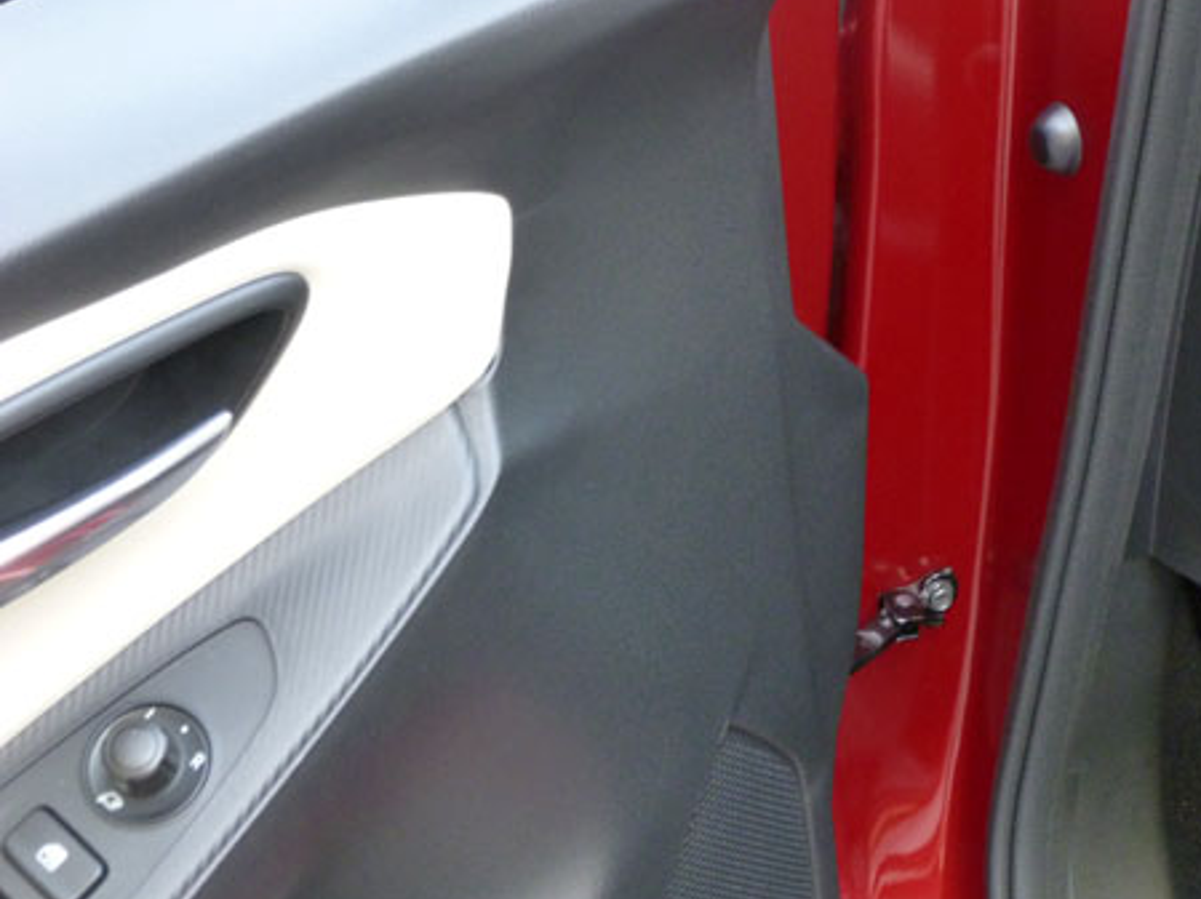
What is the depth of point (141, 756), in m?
0.820
